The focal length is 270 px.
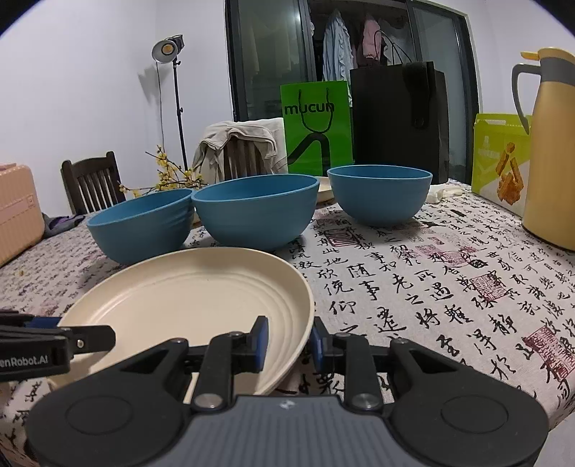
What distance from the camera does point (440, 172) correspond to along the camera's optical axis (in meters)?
0.595

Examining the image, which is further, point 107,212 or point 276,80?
point 276,80

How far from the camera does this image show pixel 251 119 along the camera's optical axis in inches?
78.86

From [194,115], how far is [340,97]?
1.545 m

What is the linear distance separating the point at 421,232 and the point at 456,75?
9.277 ft

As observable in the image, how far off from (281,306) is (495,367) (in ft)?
0.506

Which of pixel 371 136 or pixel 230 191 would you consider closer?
pixel 230 191

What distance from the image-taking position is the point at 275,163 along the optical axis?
1.320 meters

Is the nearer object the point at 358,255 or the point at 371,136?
the point at 358,255

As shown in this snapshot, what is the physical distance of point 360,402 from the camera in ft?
0.183

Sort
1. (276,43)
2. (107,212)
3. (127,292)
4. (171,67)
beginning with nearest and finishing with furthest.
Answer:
1. (127,292)
2. (107,212)
3. (171,67)
4. (276,43)

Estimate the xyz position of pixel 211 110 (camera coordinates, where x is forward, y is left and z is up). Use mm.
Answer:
(1763, 587, 1141)

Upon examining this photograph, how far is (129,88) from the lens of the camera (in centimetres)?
127.5

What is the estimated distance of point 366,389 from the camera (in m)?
0.061

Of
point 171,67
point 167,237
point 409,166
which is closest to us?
point 167,237

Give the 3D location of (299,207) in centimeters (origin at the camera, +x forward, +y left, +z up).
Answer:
(26.8, -1.2, 5.3)

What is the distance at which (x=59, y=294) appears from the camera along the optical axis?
0.253 metres

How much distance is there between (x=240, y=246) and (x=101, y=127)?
140.1cm

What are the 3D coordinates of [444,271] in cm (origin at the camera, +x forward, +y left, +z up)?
(23.5, -15.6, -1.2)

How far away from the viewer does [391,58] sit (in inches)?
89.68

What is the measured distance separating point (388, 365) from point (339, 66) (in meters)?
2.932

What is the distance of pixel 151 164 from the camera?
1705 millimetres

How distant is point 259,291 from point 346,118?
0.585 meters
